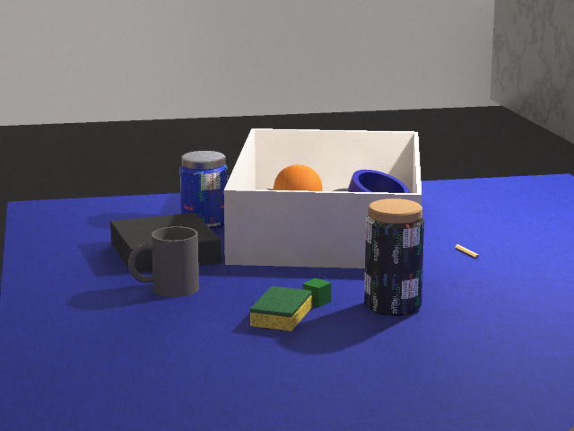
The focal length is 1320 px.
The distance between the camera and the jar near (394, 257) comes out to 1.81 meters.
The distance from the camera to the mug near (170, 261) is 1.90 meters.
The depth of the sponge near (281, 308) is 1.80 meters.
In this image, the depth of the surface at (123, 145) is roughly 6.20 meters.
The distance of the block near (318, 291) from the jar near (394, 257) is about 0.13 meters.
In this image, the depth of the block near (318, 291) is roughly 1.87 meters.
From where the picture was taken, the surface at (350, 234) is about 2.02 meters away.
